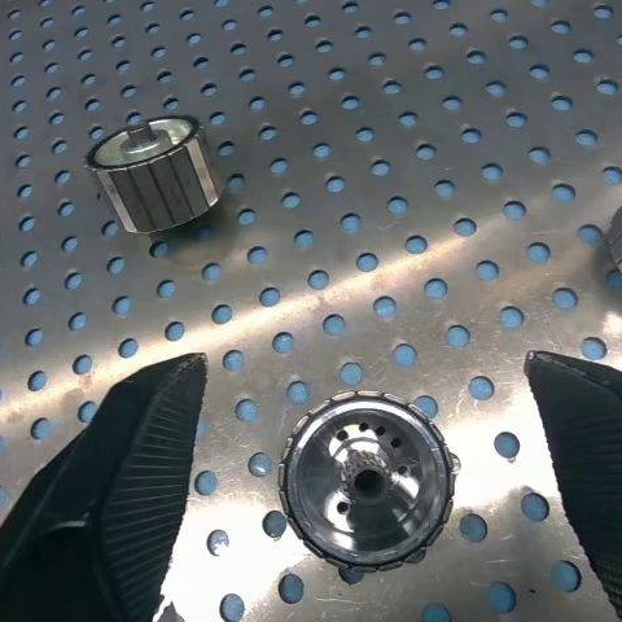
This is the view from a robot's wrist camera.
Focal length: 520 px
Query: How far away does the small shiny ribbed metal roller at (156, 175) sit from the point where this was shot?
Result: Roughly 18.4 cm
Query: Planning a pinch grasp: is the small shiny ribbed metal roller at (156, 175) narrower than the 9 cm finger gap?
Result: Yes
